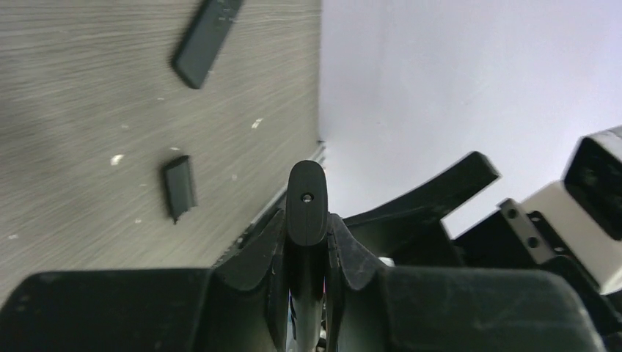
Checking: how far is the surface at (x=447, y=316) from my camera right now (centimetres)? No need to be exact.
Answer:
3 cm.
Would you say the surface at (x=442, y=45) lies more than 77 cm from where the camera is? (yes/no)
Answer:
No.
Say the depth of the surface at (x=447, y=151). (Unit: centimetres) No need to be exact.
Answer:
71 cm.
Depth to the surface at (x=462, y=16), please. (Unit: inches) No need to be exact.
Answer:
23 in.
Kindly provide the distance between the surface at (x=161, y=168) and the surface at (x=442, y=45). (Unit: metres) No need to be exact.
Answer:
0.56 m.
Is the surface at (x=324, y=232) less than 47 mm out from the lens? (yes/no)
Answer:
No.
